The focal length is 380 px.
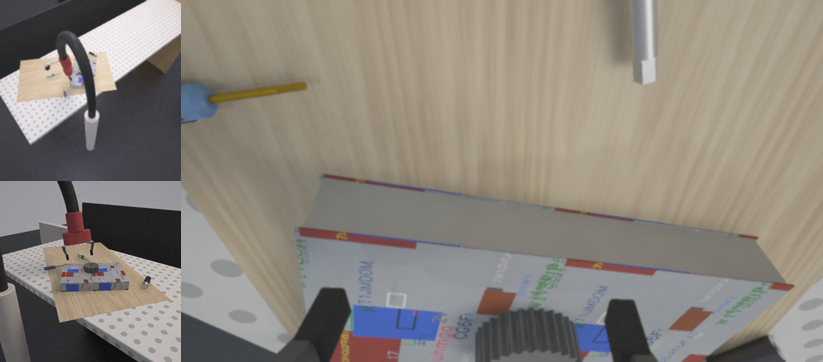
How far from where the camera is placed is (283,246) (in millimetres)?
205

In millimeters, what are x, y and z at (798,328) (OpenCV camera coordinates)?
(237, 118, 303)

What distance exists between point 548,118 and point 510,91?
0.021m

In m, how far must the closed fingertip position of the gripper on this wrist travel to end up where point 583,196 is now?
0.083

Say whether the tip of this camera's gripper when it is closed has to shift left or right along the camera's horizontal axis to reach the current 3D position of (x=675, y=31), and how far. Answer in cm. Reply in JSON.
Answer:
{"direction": "right", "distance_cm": 7.4}

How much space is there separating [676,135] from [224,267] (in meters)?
0.251

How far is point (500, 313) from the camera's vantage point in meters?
0.198

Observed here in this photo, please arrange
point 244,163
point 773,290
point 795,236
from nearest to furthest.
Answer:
point 244,163 < point 773,290 < point 795,236

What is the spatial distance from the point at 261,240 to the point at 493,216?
126 mm

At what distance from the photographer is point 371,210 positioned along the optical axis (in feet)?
0.549

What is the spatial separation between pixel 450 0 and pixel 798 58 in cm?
13.9

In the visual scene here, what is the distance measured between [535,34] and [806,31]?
104 mm

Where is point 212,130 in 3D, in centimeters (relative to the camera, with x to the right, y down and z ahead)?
(-12.0, -2.1, 15.7)

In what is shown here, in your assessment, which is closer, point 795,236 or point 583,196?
point 583,196

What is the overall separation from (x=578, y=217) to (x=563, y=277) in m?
0.034

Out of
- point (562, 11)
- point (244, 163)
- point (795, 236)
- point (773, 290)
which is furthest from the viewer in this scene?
point (795, 236)

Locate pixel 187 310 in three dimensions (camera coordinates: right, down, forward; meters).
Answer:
(-0.199, 0.082, 0.240)

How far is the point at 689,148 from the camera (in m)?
0.178

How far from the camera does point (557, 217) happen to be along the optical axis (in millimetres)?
195

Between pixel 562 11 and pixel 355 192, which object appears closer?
pixel 562 11

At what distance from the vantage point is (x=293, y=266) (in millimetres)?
217

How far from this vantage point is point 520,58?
0.145 meters

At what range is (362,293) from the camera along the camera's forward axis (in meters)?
0.180

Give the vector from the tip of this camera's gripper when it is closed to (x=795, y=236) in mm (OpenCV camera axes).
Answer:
(184, -13, 85)

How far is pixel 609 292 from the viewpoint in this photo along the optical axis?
0.191 m

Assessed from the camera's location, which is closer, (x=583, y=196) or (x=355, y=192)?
(x=355, y=192)
